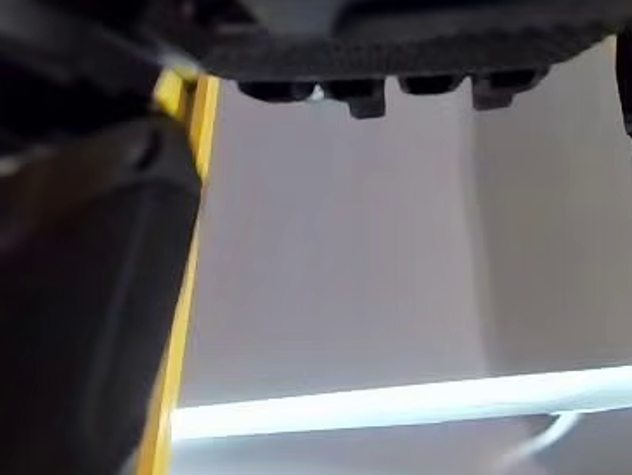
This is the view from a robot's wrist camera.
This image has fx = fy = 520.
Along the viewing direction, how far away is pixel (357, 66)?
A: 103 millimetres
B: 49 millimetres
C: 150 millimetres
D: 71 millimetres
D
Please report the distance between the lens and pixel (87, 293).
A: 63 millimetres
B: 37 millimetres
A
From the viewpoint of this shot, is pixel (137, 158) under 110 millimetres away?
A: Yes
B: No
A
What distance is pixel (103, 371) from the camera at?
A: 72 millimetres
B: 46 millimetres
A
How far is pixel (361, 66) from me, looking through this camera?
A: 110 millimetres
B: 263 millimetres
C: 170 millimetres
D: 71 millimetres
D
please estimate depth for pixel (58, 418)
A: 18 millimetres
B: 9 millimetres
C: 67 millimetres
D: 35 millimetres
C
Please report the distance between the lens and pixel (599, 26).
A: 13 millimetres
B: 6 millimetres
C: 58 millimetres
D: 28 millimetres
C
